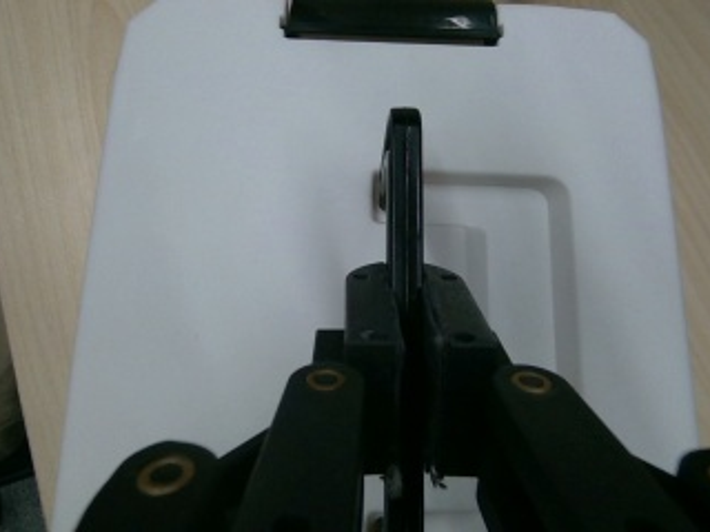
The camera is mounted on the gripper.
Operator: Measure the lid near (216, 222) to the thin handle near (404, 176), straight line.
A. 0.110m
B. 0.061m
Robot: B. 0.061m
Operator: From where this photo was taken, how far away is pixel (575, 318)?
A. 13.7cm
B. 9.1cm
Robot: A. 13.7cm
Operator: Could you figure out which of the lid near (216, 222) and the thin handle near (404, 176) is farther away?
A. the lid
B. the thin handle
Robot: A. the lid
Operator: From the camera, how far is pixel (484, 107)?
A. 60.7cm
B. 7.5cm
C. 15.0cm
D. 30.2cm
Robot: C. 15.0cm
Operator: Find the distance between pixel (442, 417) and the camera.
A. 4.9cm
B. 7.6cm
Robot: B. 7.6cm
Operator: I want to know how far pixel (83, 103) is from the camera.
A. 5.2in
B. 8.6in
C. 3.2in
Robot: B. 8.6in
